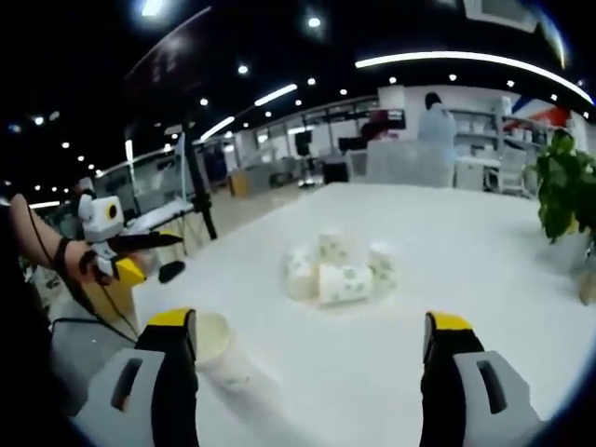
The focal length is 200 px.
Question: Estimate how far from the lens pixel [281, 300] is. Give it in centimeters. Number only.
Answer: 33.5

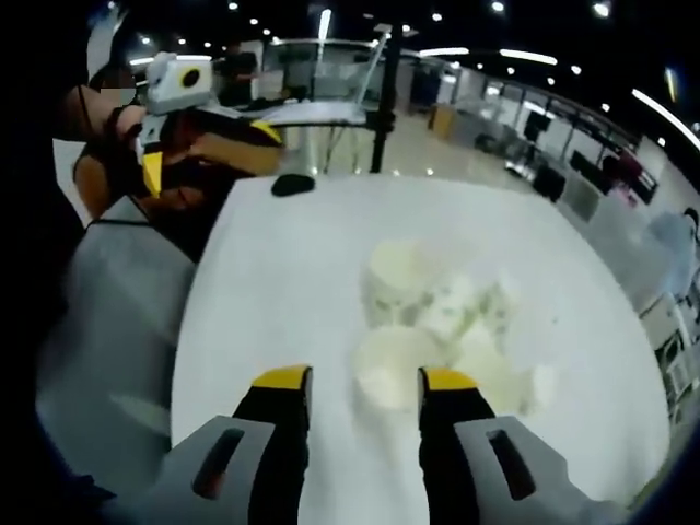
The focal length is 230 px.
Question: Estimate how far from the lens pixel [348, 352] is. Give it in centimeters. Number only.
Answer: 25.0

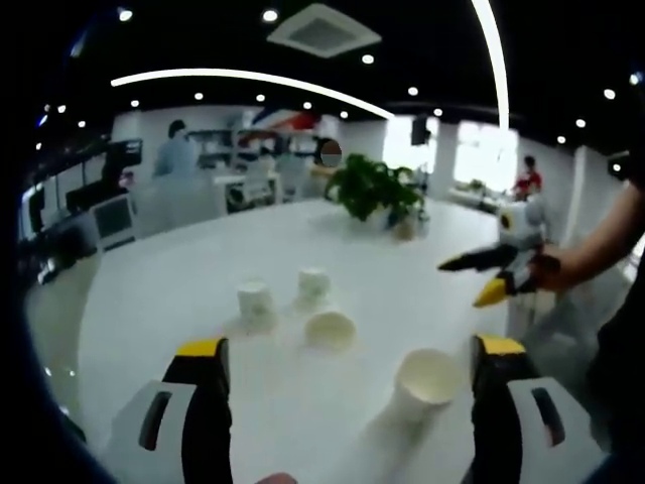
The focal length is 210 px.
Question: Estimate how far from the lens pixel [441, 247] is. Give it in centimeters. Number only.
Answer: 77.7

